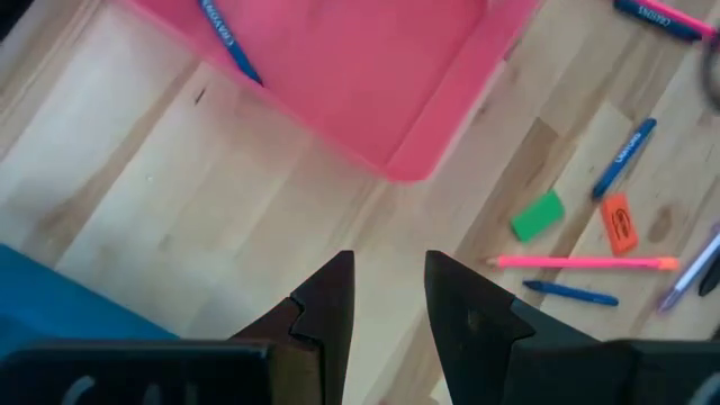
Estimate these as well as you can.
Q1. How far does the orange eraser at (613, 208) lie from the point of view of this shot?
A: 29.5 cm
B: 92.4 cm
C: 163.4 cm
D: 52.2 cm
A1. A: 29.5 cm

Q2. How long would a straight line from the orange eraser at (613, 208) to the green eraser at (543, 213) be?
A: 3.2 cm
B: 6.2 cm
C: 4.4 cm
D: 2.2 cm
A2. B: 6.2 cm

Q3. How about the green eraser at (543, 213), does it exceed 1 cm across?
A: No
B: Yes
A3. B: Yes

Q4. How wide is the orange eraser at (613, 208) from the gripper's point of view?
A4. 2.3 cm

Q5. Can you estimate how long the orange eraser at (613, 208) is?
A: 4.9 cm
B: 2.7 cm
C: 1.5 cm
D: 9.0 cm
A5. A: 4.9 cm

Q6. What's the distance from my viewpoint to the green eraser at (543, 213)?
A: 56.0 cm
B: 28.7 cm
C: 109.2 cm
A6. B: 28.7 cm

